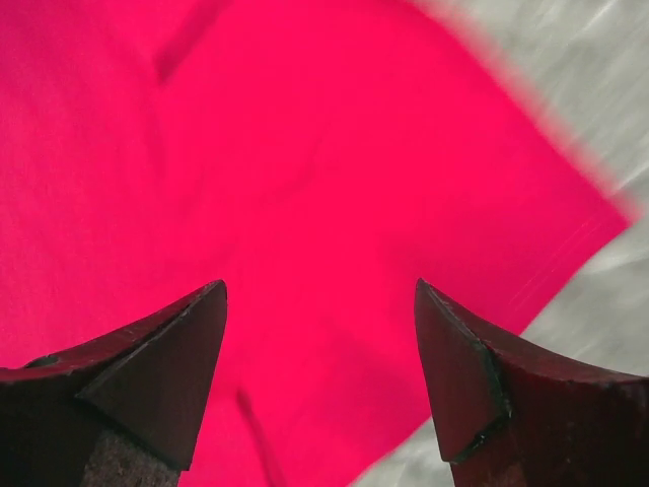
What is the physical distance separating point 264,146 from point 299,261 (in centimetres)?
8.7

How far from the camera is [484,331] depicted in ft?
0.314

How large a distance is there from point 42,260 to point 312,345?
21.9cm

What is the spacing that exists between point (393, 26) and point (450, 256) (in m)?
0.163

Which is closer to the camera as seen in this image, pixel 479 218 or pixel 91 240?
pixel 479 218

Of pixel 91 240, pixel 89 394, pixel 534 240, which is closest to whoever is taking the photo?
pixel 89 394

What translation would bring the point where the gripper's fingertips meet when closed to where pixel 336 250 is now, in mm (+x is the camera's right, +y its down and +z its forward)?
(8, -12, 141)

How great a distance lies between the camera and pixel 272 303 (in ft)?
0.977

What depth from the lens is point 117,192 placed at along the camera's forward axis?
0.973 ft

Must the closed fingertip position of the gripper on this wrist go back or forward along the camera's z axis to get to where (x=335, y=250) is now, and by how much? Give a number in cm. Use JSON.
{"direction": "forward", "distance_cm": 14.1}

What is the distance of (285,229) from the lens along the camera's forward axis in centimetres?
29.2

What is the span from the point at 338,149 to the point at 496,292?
15.2 centimetres

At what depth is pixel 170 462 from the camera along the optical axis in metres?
0.099

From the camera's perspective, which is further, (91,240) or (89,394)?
(91,240)

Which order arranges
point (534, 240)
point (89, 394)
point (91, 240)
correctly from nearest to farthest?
point (89, 394) < point (534, 240) < point (91, 240)

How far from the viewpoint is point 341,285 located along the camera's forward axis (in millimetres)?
293

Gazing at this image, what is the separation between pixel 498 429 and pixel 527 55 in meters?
0.277

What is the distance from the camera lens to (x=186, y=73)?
0.285 m

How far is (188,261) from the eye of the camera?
0.299 meters

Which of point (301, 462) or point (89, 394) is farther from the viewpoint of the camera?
point (301, 462)

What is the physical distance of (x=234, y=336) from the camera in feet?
0.990

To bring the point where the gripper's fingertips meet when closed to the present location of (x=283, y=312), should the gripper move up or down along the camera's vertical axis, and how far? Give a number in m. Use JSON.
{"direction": "down", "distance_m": 0.035}

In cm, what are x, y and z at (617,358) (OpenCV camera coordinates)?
(20.7, 8.5, 28.7)

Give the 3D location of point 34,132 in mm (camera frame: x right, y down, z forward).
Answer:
(-223, -82, 295)

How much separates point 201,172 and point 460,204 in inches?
7.41

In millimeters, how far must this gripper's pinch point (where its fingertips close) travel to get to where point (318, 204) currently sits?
146

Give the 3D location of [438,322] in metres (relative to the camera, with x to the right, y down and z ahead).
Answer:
(0.030, 0.023, 0.112)
